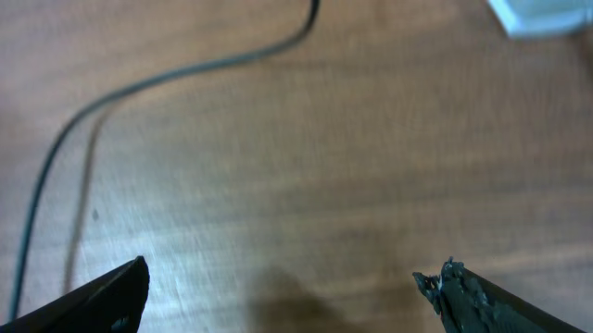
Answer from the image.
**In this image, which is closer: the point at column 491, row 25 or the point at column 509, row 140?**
The point at column 509, row 140.

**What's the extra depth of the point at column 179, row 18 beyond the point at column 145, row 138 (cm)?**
Around 4.3 cm.

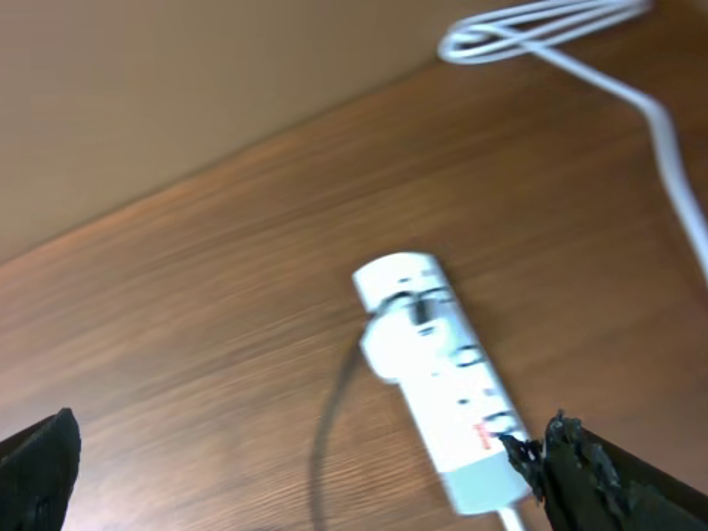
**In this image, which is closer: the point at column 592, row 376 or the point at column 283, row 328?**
The point at column 592, row 376.

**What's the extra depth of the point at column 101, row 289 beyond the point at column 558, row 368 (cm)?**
Around 10.4 cm.

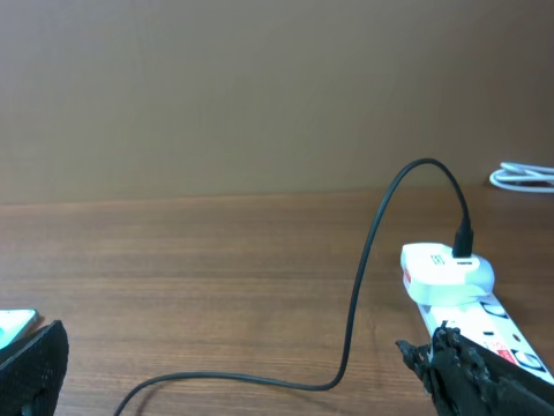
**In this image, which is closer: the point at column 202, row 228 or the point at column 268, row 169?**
The point at column 202, row 228.

